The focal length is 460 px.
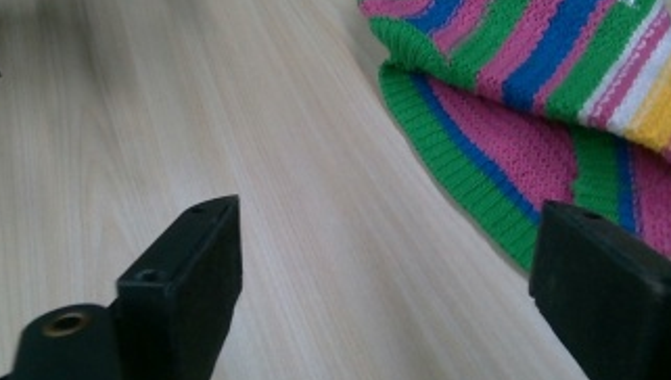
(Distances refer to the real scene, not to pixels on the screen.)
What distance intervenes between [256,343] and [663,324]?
0.514 feet

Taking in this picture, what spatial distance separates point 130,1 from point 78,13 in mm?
40

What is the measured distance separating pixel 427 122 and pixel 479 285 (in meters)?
0.081

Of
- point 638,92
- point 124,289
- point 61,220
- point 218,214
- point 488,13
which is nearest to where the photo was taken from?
point 124,289

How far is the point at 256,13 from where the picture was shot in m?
0.279

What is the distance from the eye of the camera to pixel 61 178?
0.254m

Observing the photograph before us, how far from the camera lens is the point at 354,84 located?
0.240 m

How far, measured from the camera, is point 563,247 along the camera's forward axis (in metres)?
0.090

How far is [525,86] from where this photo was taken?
0.627 feet

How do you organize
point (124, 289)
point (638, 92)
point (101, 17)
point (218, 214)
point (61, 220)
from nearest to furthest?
point (124, 289), point (218, 214), point (638, 92), point (61, 220), point (101, 17)

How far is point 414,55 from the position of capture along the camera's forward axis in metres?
0.210

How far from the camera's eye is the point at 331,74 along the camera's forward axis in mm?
246

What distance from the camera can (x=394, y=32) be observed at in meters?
0.211

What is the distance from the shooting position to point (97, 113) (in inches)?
10.62

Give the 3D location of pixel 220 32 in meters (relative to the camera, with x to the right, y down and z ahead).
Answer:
(-0.070, -0.096, 0.278)

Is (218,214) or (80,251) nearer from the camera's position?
(218,214)

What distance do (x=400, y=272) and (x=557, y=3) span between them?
0.462 ft

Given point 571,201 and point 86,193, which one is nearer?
point 571,201

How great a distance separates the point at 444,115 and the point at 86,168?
0.195m

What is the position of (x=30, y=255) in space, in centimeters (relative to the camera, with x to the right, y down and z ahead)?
(-15.7, 3.4, 23.5)

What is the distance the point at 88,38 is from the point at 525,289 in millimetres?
303

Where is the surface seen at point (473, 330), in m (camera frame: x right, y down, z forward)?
(0.054, 0.055, 0.176)

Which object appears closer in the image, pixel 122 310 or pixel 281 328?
pixel 122 310
